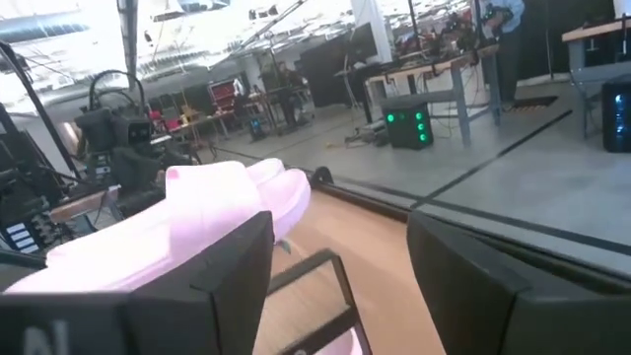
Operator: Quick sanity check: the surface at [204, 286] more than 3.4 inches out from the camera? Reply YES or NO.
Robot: NO
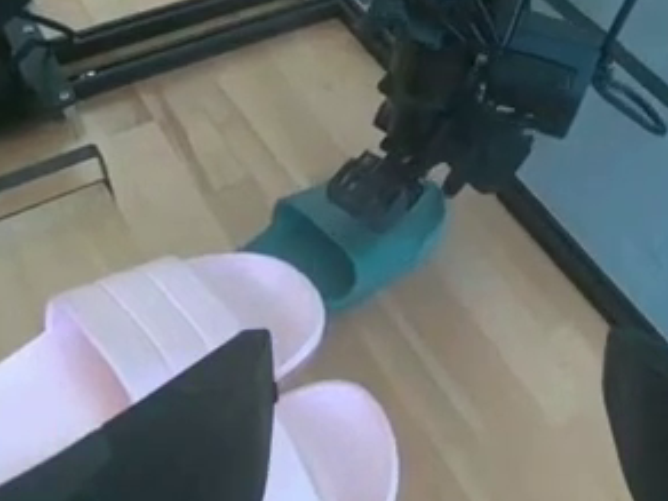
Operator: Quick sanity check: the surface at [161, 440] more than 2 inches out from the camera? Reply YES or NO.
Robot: YES
